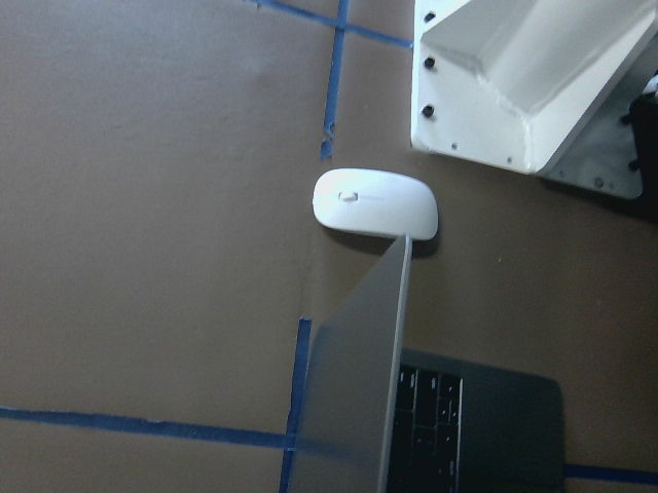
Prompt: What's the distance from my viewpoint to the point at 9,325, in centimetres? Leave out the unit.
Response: 31.6

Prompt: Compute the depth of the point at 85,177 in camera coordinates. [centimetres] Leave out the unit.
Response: 36.3

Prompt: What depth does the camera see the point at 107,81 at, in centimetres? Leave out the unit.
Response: 39.4

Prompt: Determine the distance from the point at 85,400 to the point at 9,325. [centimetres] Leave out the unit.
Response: 7.2

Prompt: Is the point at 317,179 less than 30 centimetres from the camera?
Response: nope

